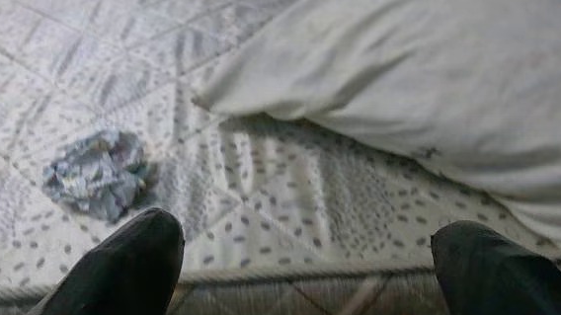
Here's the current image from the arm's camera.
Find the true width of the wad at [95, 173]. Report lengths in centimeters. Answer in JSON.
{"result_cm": 8.3}
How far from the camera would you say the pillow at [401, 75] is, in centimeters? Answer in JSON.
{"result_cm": 29.4}
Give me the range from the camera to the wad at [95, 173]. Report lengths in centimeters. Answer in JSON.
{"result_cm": 31.7}
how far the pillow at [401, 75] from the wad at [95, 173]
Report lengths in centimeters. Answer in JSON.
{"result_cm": 24.7}
